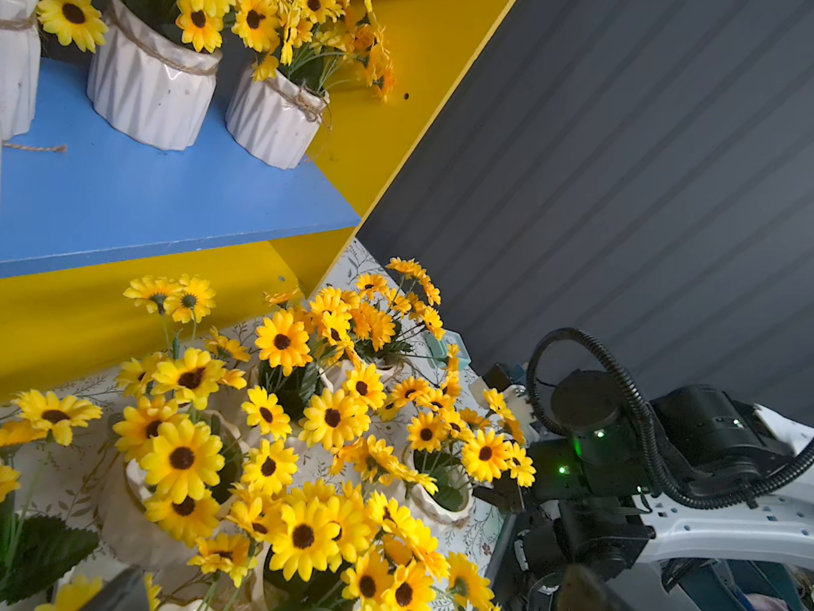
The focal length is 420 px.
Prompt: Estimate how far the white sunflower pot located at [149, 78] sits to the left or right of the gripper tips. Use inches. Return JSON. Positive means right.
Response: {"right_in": -6.1}

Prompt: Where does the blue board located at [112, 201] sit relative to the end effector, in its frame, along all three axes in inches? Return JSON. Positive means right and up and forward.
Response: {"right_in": -6.7, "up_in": 1.6, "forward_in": 9.8}

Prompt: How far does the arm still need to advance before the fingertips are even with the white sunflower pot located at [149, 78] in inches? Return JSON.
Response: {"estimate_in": 12.4}

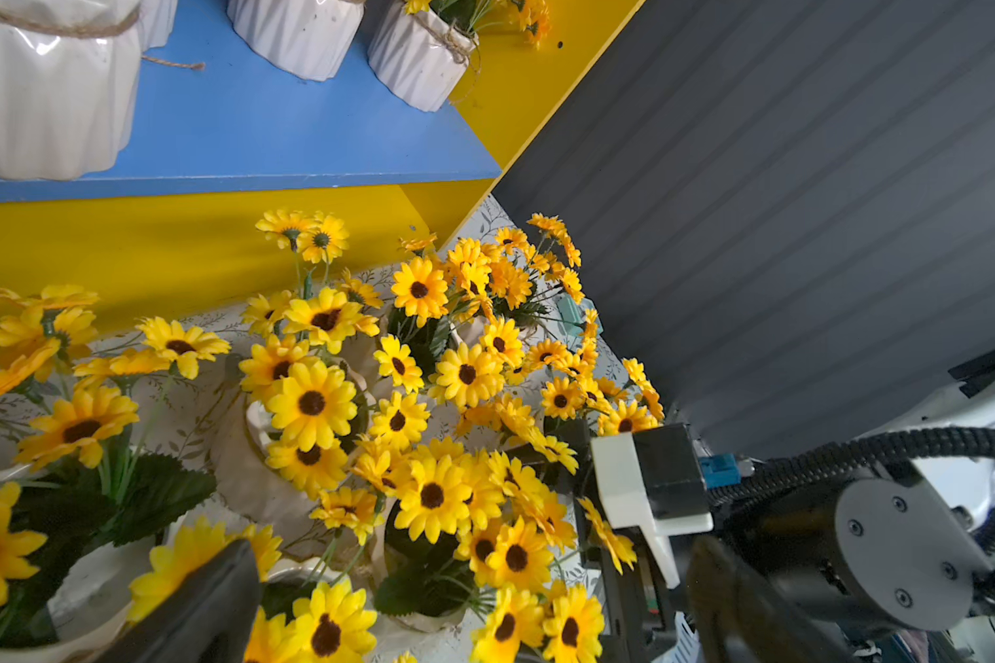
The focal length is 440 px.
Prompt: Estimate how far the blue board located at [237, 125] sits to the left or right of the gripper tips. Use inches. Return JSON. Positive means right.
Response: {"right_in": -5.9}

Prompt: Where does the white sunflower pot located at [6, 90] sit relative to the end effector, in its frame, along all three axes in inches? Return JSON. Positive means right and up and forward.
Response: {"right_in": -6.6, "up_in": 3.3, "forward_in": 4.4}

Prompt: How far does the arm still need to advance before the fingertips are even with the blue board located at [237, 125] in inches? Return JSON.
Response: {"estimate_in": 9.6}

